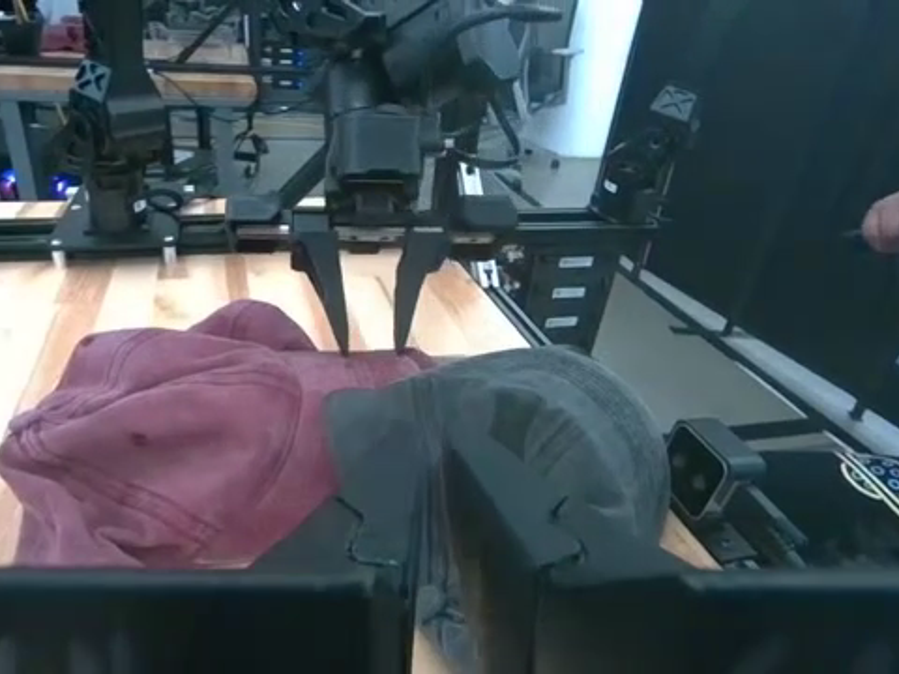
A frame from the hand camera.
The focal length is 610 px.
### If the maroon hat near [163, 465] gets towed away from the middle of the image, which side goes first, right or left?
Left.

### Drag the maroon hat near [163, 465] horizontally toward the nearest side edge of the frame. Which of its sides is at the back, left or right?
Right.

